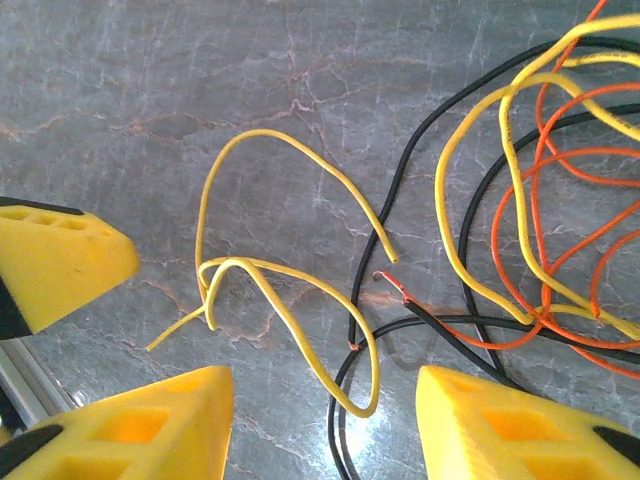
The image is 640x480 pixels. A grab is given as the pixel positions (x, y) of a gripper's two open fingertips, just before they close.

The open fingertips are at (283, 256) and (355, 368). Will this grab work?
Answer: No

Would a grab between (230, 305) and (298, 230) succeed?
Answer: Yes

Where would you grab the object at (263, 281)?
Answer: [[270, 344], [369, 269]]

